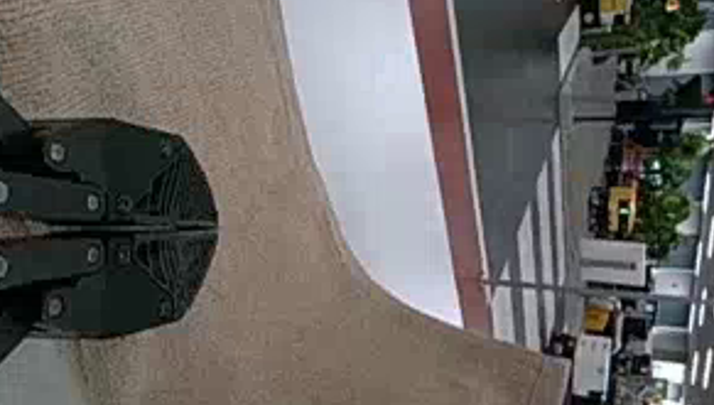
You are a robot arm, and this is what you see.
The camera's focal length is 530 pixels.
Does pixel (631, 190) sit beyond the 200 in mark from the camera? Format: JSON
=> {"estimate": true}
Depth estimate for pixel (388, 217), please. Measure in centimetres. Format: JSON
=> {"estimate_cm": 44.9}
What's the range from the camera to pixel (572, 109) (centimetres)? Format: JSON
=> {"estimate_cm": 688.4}
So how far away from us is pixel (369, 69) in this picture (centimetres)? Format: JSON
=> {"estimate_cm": 41.5}
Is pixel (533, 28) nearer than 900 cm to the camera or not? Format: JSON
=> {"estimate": true}
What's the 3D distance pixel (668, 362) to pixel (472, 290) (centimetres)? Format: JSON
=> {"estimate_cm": 975.3}
